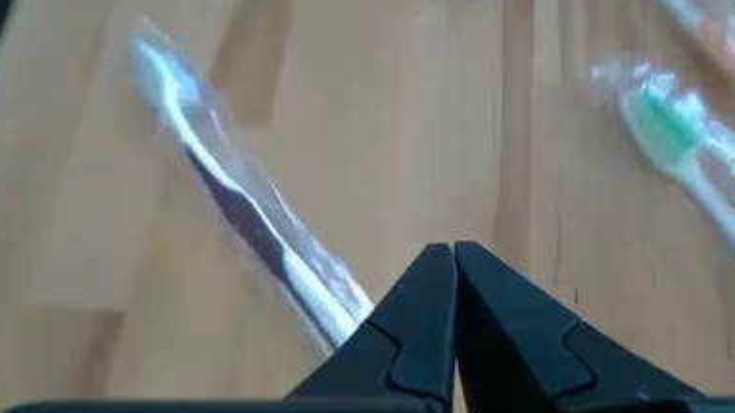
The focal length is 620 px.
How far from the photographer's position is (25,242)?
0.231 metres

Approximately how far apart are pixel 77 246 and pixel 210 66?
0.081 meters

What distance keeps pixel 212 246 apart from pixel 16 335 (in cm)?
7.3

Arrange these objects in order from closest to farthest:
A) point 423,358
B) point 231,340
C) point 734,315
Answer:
point 423,358 < point 734,315 < point 231,340

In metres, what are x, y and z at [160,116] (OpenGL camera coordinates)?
(-0.078, 0.034, -0.237)

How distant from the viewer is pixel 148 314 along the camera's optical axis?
211 mm

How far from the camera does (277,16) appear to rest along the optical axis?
0.792 ft

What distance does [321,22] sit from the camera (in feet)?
0.773

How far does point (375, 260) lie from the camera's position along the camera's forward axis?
0.200 meters

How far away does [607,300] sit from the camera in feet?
0.593

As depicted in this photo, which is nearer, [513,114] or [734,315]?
[734,315]

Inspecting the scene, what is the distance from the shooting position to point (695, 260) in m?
0.178

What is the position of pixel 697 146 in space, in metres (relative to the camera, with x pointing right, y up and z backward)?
(0.100, 0.018, -0.182)

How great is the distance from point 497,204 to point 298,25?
4.15 inches

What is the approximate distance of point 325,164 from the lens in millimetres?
215

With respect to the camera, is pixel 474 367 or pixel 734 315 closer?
pixel 474 367

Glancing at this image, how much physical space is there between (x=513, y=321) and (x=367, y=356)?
1.9 cm

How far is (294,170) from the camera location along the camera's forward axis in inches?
8.54

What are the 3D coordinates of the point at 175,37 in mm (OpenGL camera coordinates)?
(-77, 68, -249)

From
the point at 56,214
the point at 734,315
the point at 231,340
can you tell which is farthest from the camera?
the point at 56,214

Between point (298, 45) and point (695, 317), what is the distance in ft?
0.537

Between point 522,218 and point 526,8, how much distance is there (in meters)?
0.079

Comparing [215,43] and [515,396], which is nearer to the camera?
[515,396]
